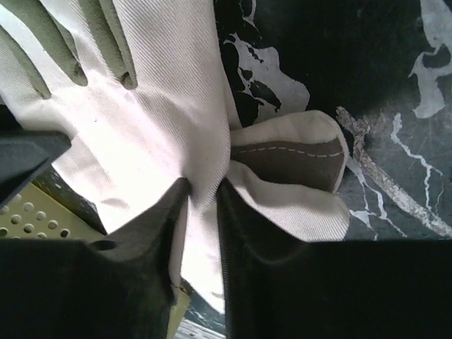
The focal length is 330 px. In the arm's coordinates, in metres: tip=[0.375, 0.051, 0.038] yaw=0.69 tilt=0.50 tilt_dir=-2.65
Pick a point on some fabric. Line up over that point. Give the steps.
Fabric: pixel (159, 132)
Where the gripper would land: (225, 151)
Error right in the image: about -0.017 m
Error up in the image: about 0.028 m
Image right, in the arm's axes = (cos(yaw), sin(yaw)) = (cos(0.69), sin(0.69)) = (0.771, 0.637)
Image up, in the arm's axes = (-sin(yaw), cos(yaw)) = (-0.637, 0.771)
Move = error right * image right + error up * image up = -0.017 * (0.771, 0.637) + 0.028 * (-0.637, 0.771) = (-0.031, 0.011) m
Target = tip + move = (0.375, 0.051) + (-0.031, 0.011) = (0.344, 0.062) m
Length of the move = sqrt((-0.031)^2 + 0.011^2) = 0.033 m
Lined up before the move (within 0.02 m)? 0.033 >= 0.02, so no
